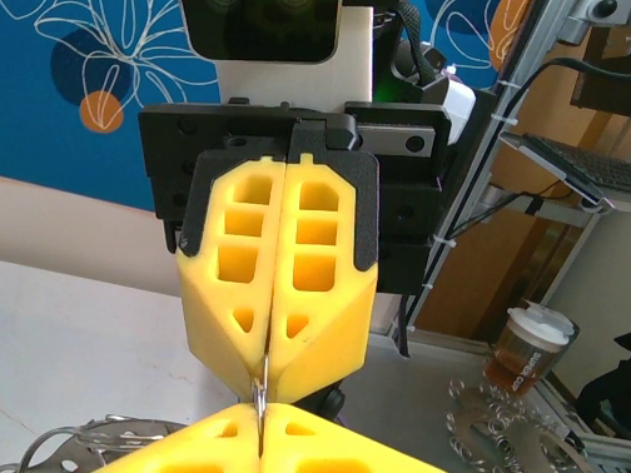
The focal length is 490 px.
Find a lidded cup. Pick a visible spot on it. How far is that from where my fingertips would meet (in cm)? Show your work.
Where the fingertips would meet: pixel (263, 430), depth ~ 9.4 cm
Lidded cup: pixel (517, 350), depth ~ 80.2 cm
Ahead = object depth - fingertip depth = 80.2 - 9.4 = 70.8 cm
Right of the fingertips ~ 43.0 cm
Down from the fingertips ~ 13.6 cm
Distance = sqrt(ahead**2 + right**2 + down**2) = sqrt(70.8**2 + 43.0**2 + 13.6**2) = 83.9 cm
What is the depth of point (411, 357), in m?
0.842
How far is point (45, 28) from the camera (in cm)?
65.6
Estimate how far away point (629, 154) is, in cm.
97.6
